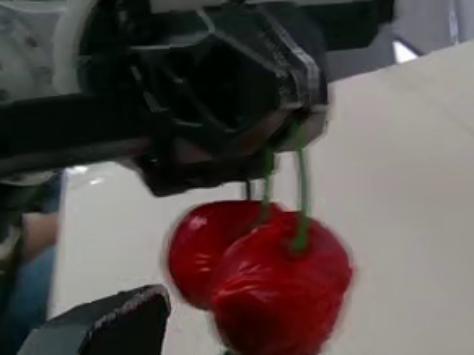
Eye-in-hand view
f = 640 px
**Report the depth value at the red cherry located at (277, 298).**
4.3 in

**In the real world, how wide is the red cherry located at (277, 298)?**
1.1 in

